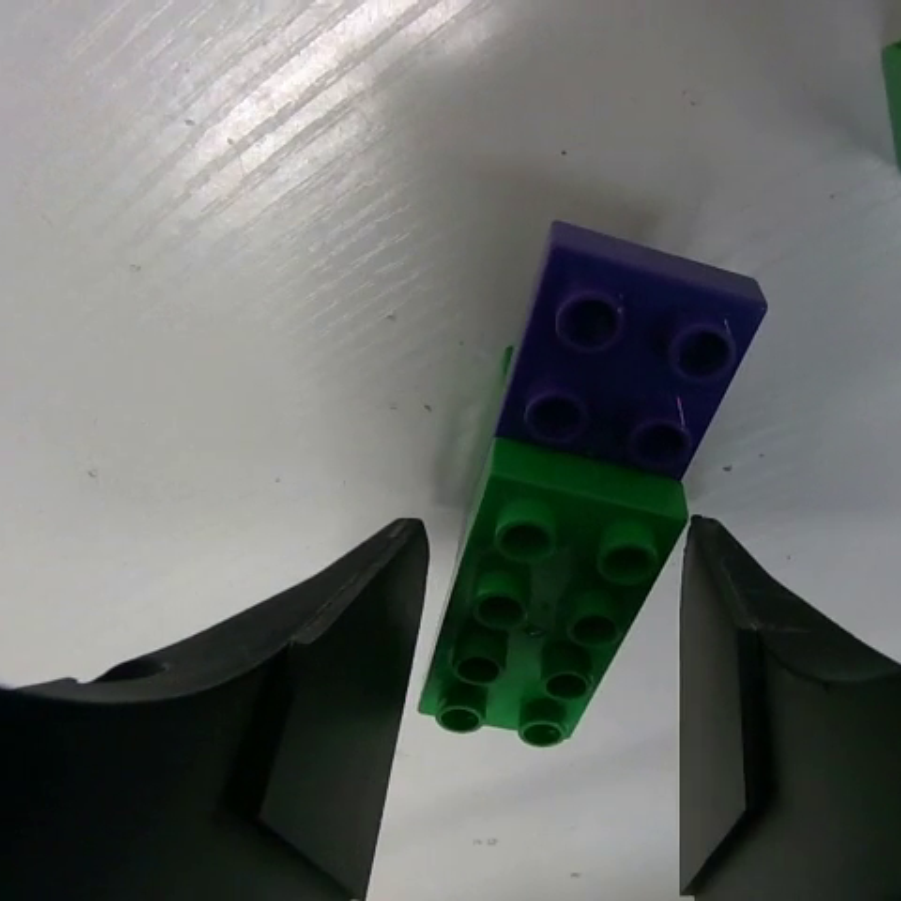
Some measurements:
Relative to the dark purple lego at pixel (637,338), where is the small green plastic brick at pixel (569,539) along the camera's left/right, up/down and forward/back axes?
A: left 0.01 meters, up 0.03 meters, forward 0.01 meters B: left 0.01 meters, down 0.03 meters, forward 0.01 meters
Answer: B: left 0.01 meters, down 0.03 meters, forward 0.01 meters
Looking at this image, is the dark purple lego at pixel (637,338) too wide for a gripper whose fingers open to 0.04 meters?
A: Yes B: No
Answer: B: No
Is the small green plastic brick at pixel (569,539) too wide to fit between gripper fingers opened all the way to 0.06 meters?
A: Yes B: No
Answer: B: No
